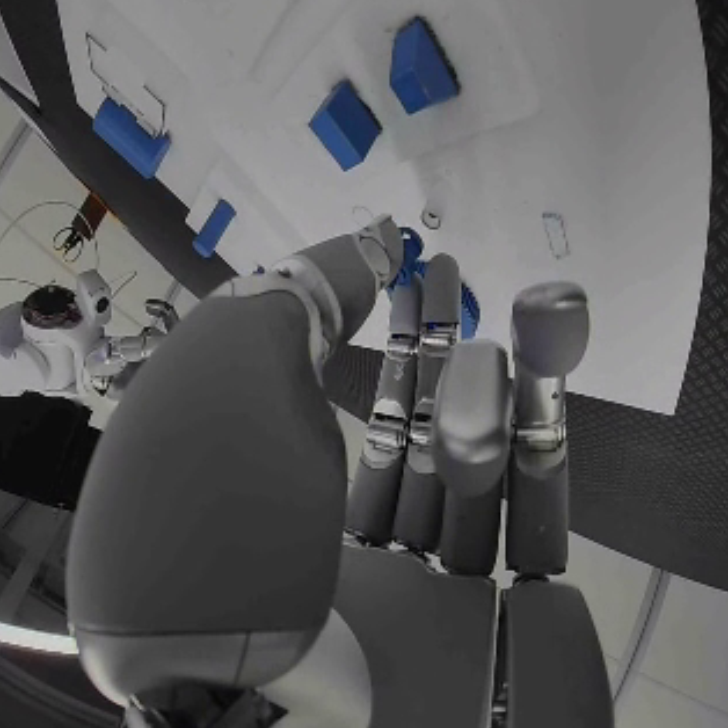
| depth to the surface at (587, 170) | 8 cm |
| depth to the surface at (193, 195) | 25 cm |
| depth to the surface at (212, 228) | 20 cm |
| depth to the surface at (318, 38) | 8 cm |
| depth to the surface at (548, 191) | 10 cm |
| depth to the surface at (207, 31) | 10 cm |
